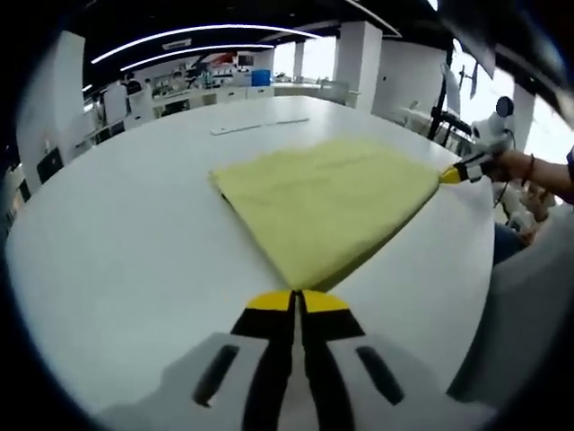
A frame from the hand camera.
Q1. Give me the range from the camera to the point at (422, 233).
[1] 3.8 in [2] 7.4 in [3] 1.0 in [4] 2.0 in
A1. [2] 7.4 in

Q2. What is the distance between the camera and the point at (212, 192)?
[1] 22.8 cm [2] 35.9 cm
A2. [1] 22.8 cm

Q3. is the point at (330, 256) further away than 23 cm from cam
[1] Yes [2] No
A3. [2] No

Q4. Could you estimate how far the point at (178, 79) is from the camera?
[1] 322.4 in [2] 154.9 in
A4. [2] 154.9 in

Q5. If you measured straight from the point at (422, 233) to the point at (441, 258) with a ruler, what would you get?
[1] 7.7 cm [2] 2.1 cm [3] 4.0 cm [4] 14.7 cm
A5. [3] 4.0 cm

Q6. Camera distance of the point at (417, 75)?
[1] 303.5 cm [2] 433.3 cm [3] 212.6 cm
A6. [1] 303.5 cm

